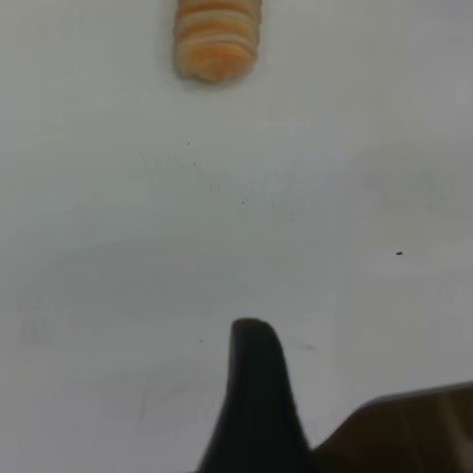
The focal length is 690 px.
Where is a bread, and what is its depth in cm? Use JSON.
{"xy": [220, 6], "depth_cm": 51.0}
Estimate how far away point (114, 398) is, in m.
0.428
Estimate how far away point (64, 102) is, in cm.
53.2
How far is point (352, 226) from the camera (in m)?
0.473
